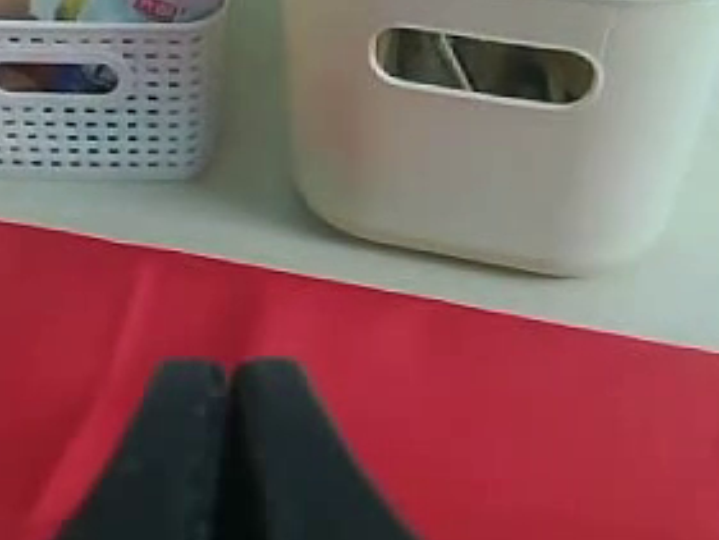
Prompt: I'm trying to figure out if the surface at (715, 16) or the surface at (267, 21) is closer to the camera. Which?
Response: surface at (715, 16)

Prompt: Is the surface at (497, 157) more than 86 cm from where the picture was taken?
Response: nope

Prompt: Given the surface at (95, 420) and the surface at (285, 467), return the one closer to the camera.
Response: surface at (285, 467)

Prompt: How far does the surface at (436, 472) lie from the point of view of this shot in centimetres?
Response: 45.2

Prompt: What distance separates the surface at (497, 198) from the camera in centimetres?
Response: 49.7

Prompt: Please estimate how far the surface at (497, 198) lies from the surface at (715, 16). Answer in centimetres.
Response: 10.7

